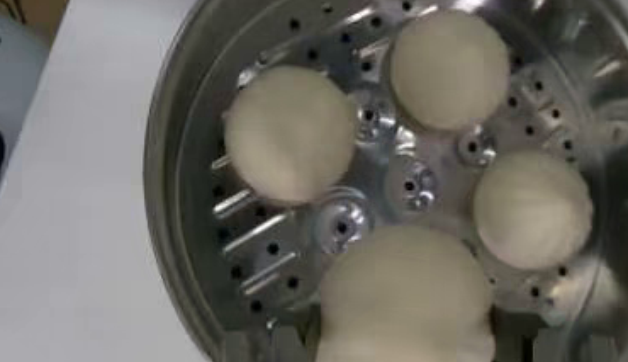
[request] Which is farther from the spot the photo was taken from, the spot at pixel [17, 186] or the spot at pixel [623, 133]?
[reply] The spot at pixel [17, 186]
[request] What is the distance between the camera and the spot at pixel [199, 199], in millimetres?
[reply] 331 mm
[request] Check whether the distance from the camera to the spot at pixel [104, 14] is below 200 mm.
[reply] No
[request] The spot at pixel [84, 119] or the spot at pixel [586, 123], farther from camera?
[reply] The spot at pixel [84, 119]
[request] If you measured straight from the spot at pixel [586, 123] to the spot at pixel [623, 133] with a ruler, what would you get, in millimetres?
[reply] 39 mm
